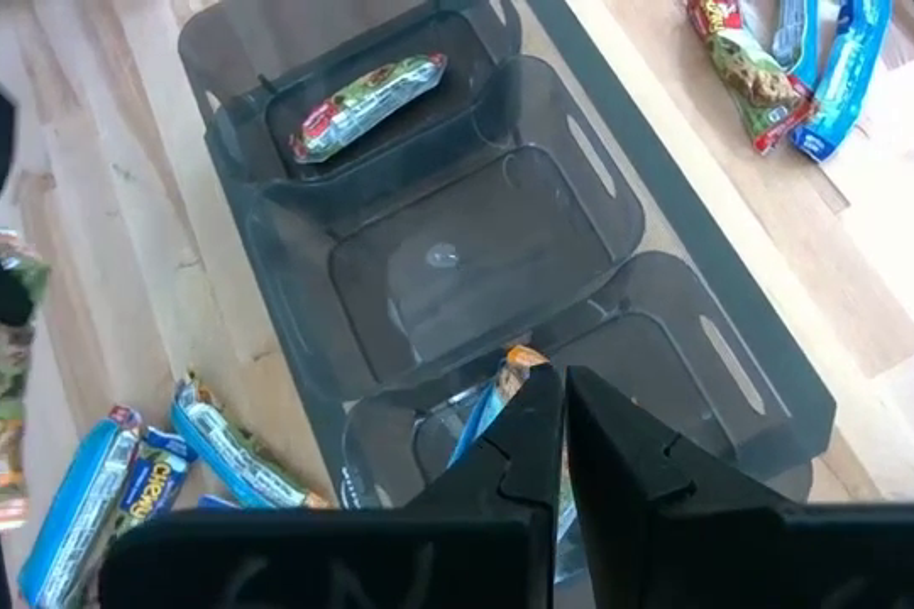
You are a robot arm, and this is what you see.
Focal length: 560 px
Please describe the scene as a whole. Three dark translucent bins stand in a row on a light wooden surface, and the middle one appears to be empty. The bins at either end hold wrapped snacks, while more colourful packages lie on the surface to the left and at the upper right. A black gripper reaches in from the bottom of the view over the nearest bin.
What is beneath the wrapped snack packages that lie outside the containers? Those packages are lying on a light wooden surface.
What would a ruler say the red-and-green wrapped bar near (363, 98) is, lengthwise in m? I make the red-and-green wrapped bar near (363, 98) about 0.122 m.
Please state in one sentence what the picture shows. The picture shows a black gripper over a row of dark translucent bins on a wooden surface, with wrapped snack bars in and around the bins.
